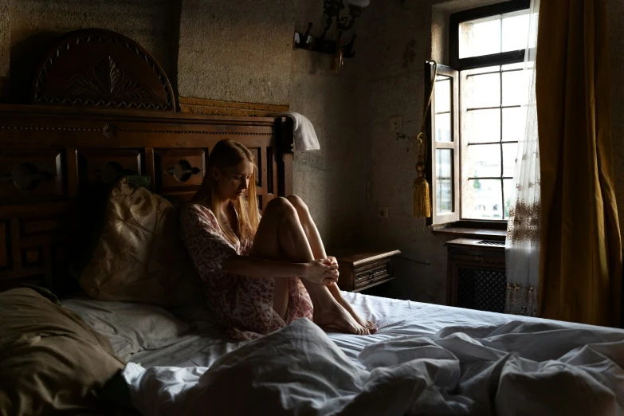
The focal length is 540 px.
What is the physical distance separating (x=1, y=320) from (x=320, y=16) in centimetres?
280

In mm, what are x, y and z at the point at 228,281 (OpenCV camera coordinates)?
(-343, 303, 2234)

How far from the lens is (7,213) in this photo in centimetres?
203

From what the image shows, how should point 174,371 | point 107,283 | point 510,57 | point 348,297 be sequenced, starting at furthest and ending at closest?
point 510,57
point 348,297
point 107,283
point 174,371

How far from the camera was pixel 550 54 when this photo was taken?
2.91m

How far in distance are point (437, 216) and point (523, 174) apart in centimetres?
71

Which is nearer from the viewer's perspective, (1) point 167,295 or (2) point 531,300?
(1) point 167,295

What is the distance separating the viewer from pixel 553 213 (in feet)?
9.61

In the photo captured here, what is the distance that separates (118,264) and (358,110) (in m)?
2.43

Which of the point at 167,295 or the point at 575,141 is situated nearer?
the point at 167,295

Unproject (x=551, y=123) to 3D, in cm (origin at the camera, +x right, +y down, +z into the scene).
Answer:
(127, -45, 289)

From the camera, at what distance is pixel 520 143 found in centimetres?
309

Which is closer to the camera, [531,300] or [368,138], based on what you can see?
[531,300]

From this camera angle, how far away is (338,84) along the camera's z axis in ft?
12.7

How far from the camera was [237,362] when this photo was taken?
1.29 metres

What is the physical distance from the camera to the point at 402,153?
3.85 m

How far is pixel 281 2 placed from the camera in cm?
312

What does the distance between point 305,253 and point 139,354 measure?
2.35 feet

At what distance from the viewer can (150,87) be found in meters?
2.50

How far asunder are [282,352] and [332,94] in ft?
9.10

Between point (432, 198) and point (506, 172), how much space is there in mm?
580

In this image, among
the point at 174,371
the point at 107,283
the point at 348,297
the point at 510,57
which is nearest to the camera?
the point at 174,371

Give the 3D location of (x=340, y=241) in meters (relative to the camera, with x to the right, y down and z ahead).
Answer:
(0.21, 0.25, 3.95)
